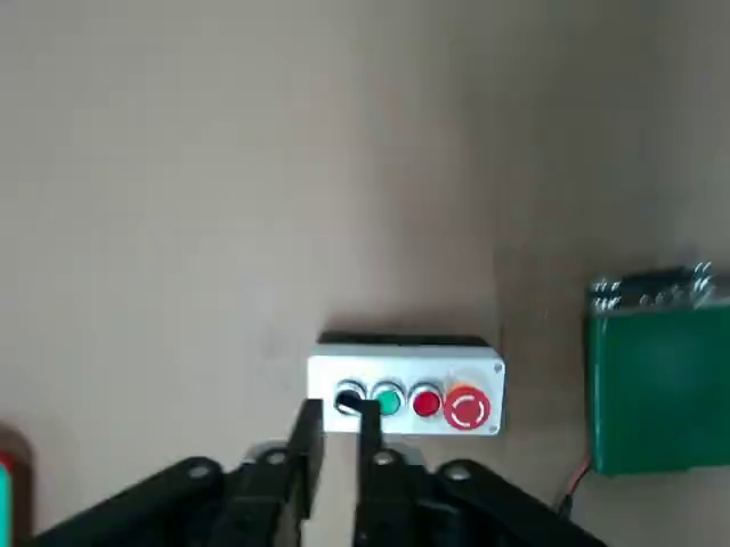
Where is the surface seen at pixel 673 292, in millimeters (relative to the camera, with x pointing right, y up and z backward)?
(269, -11, -385)

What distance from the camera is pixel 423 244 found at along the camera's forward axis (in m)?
0.428

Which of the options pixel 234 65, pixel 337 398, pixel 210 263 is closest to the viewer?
pixel 337 398

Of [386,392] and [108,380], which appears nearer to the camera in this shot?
[386,392]

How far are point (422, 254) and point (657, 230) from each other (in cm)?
22.8

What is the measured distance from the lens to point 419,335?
1.457ft

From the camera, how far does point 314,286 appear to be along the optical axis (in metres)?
0.437

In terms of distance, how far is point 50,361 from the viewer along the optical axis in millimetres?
452

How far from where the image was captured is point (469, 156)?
1.353 feet

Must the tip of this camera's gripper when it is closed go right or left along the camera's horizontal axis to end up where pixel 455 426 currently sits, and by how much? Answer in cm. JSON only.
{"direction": "right", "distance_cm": 8.2}

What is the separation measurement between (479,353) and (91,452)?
0.421 m

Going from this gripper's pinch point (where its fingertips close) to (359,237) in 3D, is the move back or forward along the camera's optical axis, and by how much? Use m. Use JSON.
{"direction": "forward", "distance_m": 0.271}

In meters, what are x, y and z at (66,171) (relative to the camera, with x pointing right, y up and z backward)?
(-0.285, 0.103, -0.416)

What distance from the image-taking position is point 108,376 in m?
0.455

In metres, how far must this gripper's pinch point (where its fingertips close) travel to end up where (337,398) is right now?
0.223

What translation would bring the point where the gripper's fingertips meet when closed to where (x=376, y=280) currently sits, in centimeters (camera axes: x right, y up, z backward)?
(1.8, 5.0, -27.9)

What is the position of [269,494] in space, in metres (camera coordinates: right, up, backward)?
(-0.019, -0.042, -0.087)

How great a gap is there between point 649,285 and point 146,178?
0.469 m

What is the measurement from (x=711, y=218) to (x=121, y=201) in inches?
22.30

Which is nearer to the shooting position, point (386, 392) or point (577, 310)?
point (386, 392)

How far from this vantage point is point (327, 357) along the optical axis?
0.383m

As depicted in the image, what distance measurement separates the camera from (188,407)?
1.513 ft

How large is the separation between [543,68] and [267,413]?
16.84 inches

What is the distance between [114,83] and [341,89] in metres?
0.208

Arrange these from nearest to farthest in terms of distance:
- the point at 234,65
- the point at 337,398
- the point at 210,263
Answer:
1. the point at 337,398
2. the point at 234,65
3. the point at 210,263

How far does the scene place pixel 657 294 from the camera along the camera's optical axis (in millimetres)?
383

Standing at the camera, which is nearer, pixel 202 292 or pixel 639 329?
pixel 639 329
